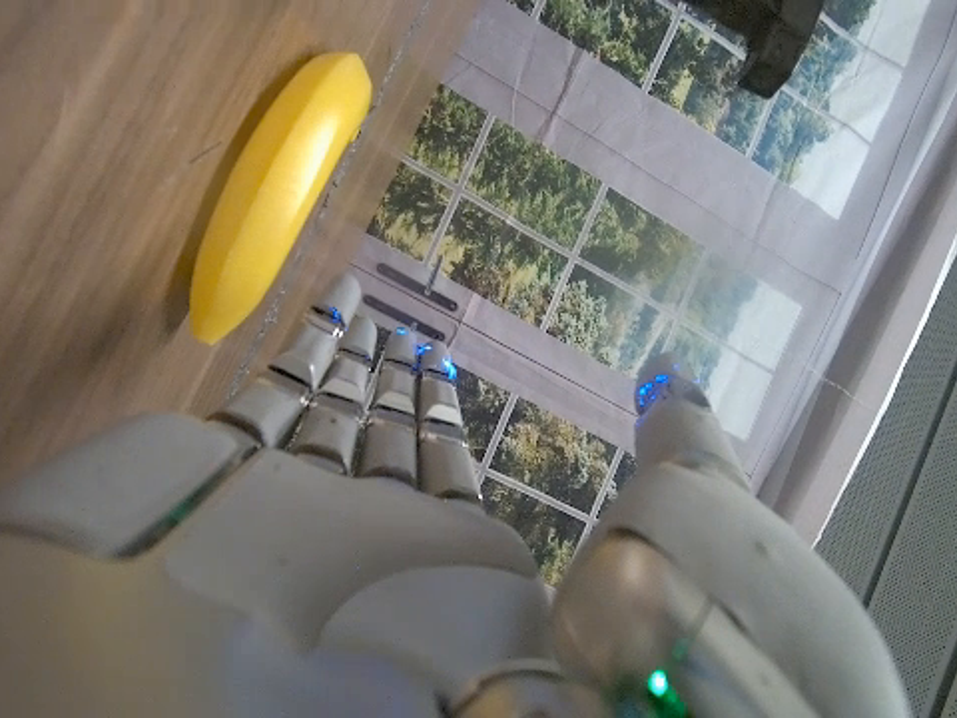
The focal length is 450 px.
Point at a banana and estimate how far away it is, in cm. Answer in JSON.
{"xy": [308, 128], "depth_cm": 19.6}
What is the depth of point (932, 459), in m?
1.148
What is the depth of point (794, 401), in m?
0.748
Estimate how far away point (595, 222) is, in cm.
68.0
